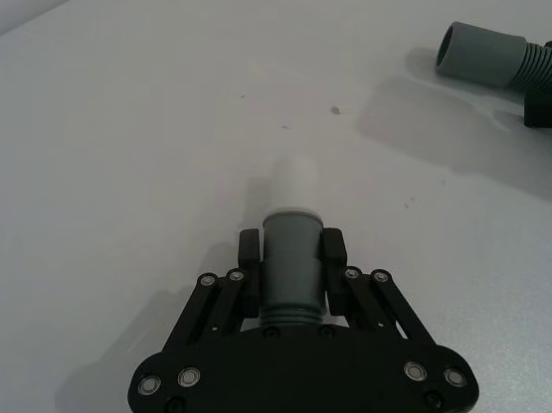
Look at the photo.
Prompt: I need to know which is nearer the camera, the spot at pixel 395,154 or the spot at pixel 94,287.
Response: the spot at pixel 94,287

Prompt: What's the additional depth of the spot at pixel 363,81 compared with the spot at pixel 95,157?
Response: 4.9 cm

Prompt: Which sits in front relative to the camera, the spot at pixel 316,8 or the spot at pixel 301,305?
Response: the spot at pixel 301,305

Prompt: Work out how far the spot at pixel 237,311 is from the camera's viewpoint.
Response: 13.3 cm

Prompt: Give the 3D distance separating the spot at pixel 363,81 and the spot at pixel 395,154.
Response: 4.2 cm

